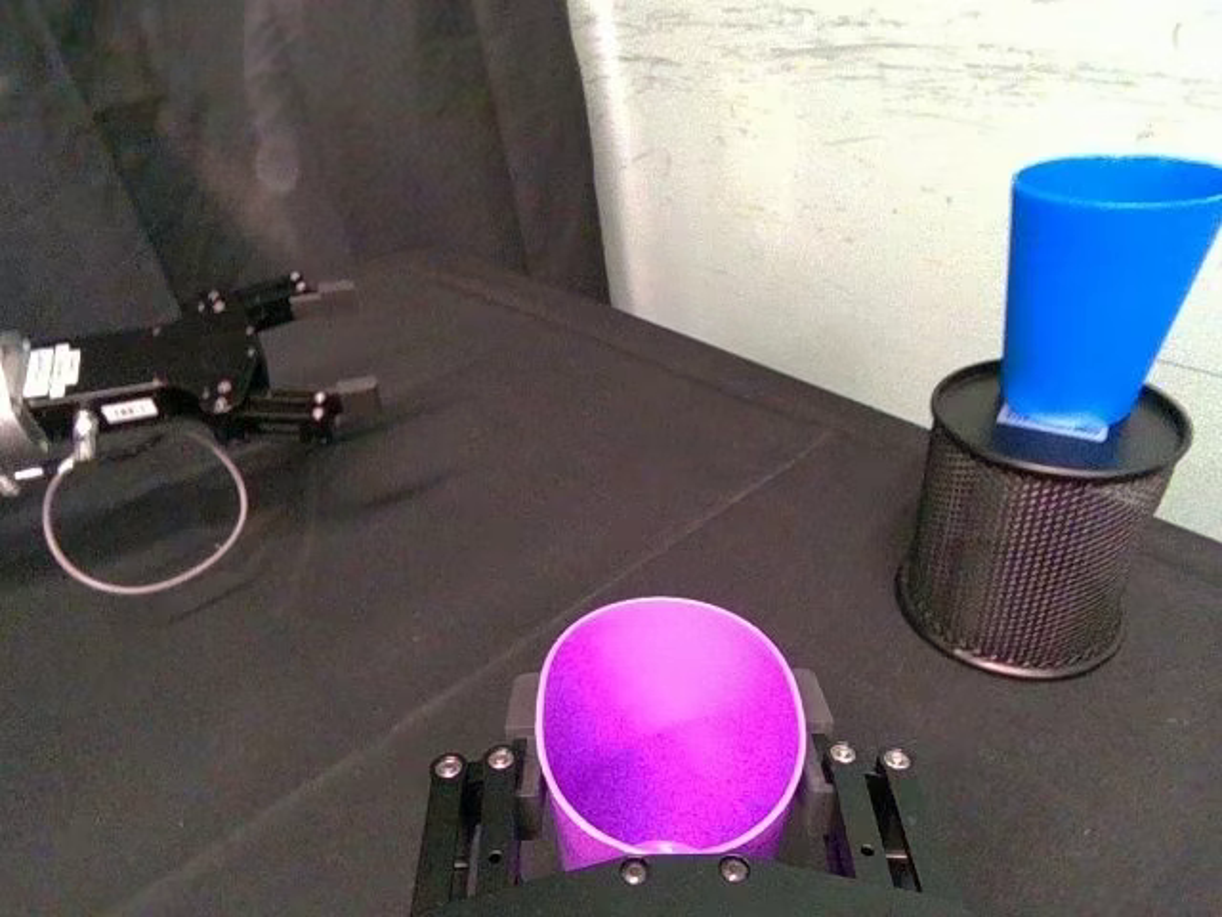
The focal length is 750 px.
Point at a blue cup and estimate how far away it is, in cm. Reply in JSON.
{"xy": [1114, 234], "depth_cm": 22.4}
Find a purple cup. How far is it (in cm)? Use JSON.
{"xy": [669, 715], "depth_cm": 17.2}
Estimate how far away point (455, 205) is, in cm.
86.2
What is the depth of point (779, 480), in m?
0.422
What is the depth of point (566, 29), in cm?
86.0
